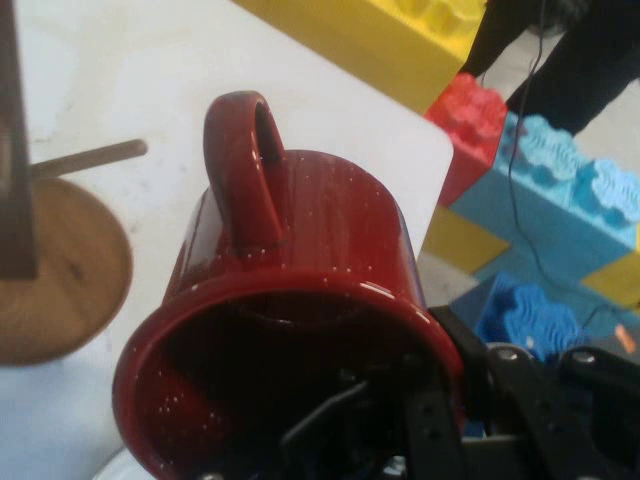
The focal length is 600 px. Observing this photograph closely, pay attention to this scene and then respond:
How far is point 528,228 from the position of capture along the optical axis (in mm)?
1135

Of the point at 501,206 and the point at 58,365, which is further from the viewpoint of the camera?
the point at 501,206

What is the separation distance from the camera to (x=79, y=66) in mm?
533

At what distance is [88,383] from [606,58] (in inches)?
36.79

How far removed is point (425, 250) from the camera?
133.6 cm

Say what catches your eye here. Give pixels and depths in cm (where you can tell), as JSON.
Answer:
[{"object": "peg", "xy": [90, 157], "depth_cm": 32.6}, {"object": "red mug", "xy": [299, 300]}]

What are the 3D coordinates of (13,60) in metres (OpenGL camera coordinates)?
(-0.126, 0.073, -0.250)

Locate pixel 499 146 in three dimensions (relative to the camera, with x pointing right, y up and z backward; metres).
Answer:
(0.318, 0.165, -1.081)

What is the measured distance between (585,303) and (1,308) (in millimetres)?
1105

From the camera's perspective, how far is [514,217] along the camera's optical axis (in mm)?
1126

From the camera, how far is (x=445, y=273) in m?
1.336

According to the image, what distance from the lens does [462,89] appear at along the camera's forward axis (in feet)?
3.462

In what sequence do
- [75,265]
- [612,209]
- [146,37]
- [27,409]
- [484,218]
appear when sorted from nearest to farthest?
1. [27,409]
2. [75,265]
3. [146,37]
4. [612,209]
5. [484,218]

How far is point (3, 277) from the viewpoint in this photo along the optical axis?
417mm

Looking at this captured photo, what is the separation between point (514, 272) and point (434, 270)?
16.7cm

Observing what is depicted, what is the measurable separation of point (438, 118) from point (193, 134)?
0.592m

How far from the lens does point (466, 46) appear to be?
2.990 ft

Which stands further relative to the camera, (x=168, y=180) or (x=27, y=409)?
(x=168, y=180)
